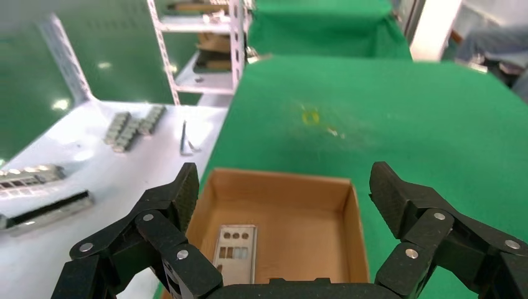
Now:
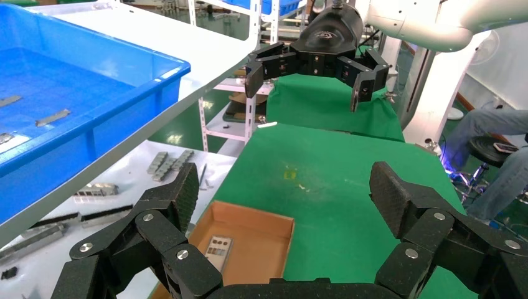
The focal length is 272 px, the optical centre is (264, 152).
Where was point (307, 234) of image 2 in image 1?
[365, 199]
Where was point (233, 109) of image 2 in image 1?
[203, 58]
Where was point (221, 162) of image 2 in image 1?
[207, 116]
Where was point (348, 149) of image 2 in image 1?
[375, 76]
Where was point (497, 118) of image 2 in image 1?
[501, 36]
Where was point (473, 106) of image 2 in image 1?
[458, 33]
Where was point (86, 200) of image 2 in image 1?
[17, 194]
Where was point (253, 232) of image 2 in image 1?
[284, 210]
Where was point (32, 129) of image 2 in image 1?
out of view
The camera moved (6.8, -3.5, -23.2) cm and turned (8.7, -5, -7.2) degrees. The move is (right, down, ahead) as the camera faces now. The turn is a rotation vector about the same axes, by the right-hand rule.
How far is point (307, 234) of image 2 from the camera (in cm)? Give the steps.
Same point in image 1: (365, 199)
Lens distortion: small
With the camera's turn undone = (365, 199) rotated by (-8.7, 5, 7.2) degrees = (388, 261)
Shift in x = 388 - 307 = 81 px
Pixels from centre = 388 - 264 = 124 px
Depth = (focal length × move right - pixels from centre × move ahead) / shift = (272 × 6.8 - 124 × (-23.2)) / 81 = (1849.6 - (-2876.8)) / 81 = 4726.4 / 81 = 58.4 cm
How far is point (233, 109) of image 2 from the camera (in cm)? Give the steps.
Same point in image 1: (203, 58)
Lens distortion: small
With the camera's turn undone = (203, 58) rotated by (-8.7, 5, 7.2) degrees = (238, 98)
Shift in y = 98 - 109 = -11 px
Pixels from centre = 98 - 152 = -54 px
Depth = (focal length × move down - pixels from centre × move ahead) / shift = (272 × (-3.5) - (-54) × (-23.2)) / (-11) = (-952 - 1252.8) / (-11) = -2204.8 / (-11) = 200.4 cm
